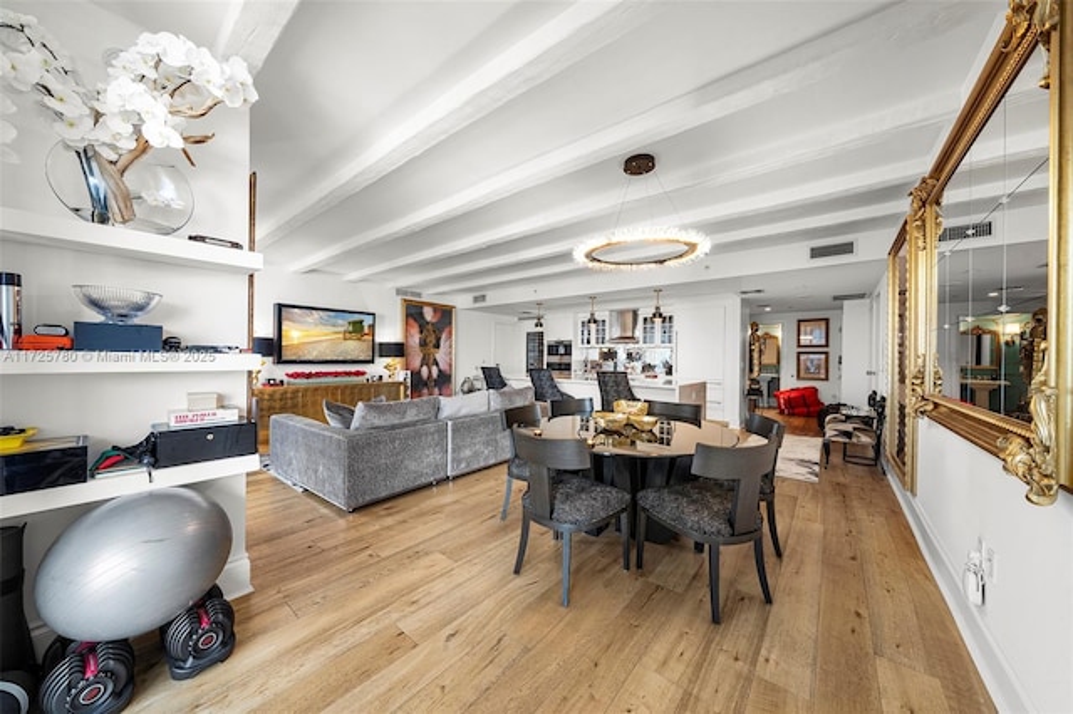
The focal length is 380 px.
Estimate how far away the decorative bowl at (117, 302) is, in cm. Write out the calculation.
Edges: (73, 288), (161, 299)
True span ≈ 36.6 cm
Span in pixels = √((161 − 73)² + (299 − 288)²) = 89 px
Depth = focal length × true span ÷ span in pixels = 380 × 36.6 ÷ 89 = 156.3 cm
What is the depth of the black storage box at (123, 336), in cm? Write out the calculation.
Edges: (72, 335), (163, 338)
True span ≈ 35.9 cm
Span in pixels = √((163 − 72)² + (338 − 335)²) = 91 px
Depth = focal length × true span ÷ span in pixels = 380 × 35.9 ÷ 91 = 149.9 cm
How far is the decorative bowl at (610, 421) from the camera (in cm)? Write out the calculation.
Edges: (593, 417), (627, 420)
True span ≈ 24.2 cm
Span in pixels = √((627 − 593)² + (420 − 417)²) = 34 px
Depth = focal length × true span ÷ span in pixels = 380 × 24.2 ÷ 34 = 270.5 cm
